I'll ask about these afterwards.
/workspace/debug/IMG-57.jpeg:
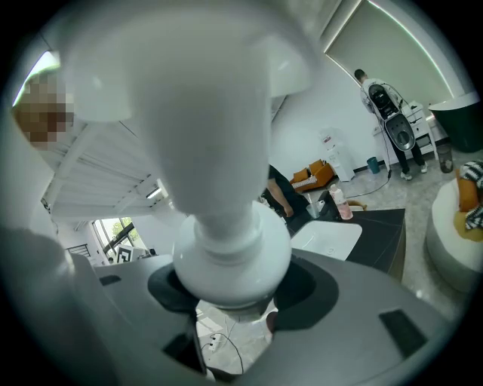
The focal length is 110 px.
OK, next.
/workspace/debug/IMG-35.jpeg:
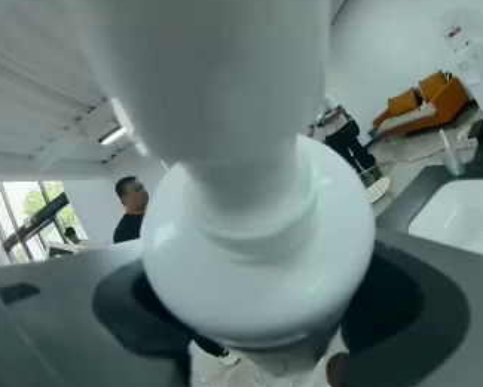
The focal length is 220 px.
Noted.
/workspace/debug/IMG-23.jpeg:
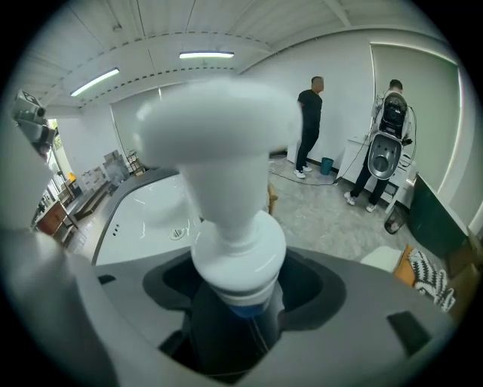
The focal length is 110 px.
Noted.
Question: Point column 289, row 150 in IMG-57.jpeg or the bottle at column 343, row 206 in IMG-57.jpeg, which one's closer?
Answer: It's the bottle at column 343, row 206 in IMG-57.jpeg.

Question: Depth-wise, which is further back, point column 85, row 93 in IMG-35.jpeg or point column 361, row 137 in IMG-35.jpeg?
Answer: I think point column 361, row 137 in IMG-35.jpeg.

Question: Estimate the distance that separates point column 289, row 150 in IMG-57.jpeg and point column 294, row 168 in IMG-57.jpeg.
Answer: I get 0.8 m.

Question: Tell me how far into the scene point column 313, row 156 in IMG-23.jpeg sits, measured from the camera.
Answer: Looks like 2.2 m.

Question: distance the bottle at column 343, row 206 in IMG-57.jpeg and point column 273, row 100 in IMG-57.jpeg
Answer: 3.5 m or so.

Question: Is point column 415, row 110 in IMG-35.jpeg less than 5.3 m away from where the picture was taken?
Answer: Yep

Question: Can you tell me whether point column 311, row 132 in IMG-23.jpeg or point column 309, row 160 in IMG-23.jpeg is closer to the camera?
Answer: Point column 311, row 132 in IMG-23.jpeg is closest.

